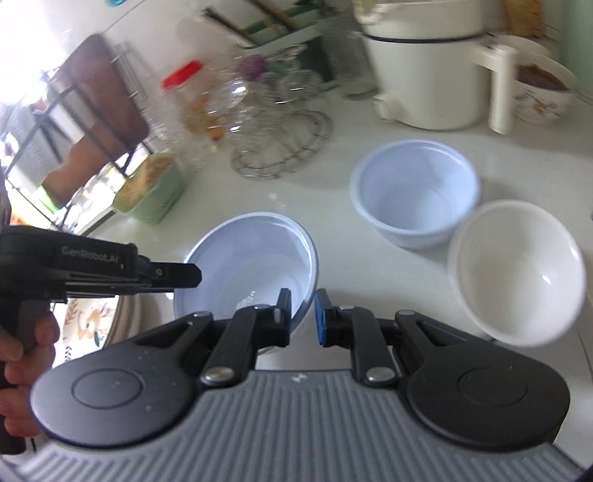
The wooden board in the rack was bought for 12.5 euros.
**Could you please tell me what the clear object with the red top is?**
It is a clear jar with a red lid.

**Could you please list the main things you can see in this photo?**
There are bowls, a white appliance with a handle, a dish rack, a wooden board, a jar, a wire stand and a black gripper on or around a pale counter.

**How much farther into the scene does the point at (x=377, y=9) lie than the point at (x=98, y=287)? No need to be exact.**
9 cm

**what is distance of the point at (x=513, y=124) to the camera
No need to be exact.**
28 cm

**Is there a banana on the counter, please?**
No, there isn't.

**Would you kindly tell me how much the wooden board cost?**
The wooden board cost 12.5 euros.

**I need to know which is nearer the camera, the point at (x=139, y=118) or the white bowl at (x=519, y=271).**
the white bowl at (x=519, y=271)

